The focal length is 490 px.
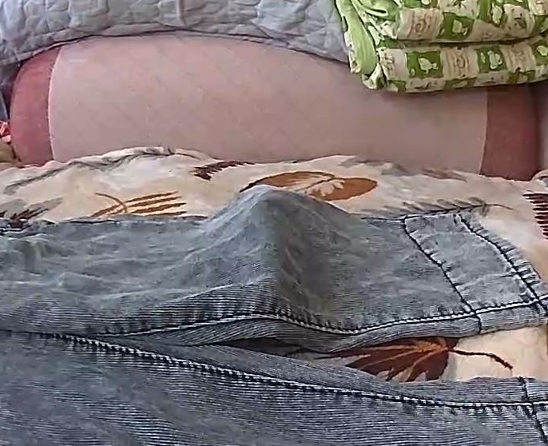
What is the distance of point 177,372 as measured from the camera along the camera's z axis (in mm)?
224

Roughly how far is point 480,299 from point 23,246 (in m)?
0.317

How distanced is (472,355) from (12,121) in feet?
2.333

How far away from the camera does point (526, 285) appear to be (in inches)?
11.59

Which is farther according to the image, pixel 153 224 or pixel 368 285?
pixel 153 224

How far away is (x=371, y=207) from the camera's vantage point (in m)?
0.464

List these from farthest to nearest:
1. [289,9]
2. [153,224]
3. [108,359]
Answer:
[289,9] → [153,224] → [108,359]

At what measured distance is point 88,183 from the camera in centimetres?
51.2

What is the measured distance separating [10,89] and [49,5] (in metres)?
0.156

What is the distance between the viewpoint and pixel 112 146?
2.169ft

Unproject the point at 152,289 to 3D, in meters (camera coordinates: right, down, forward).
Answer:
(-0.067, 0.036, 0.265)

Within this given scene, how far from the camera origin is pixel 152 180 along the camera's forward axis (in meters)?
0.514

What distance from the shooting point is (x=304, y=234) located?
322 millimetres

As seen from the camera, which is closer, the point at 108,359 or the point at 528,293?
the point at 108,359

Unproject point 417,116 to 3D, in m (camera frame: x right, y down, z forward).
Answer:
(0.188, -0.148, 0.627)

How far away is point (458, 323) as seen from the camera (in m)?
0.274

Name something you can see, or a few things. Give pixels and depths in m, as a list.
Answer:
- green patterned blanket (487,19): 0.515 m

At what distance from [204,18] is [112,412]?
568 mm
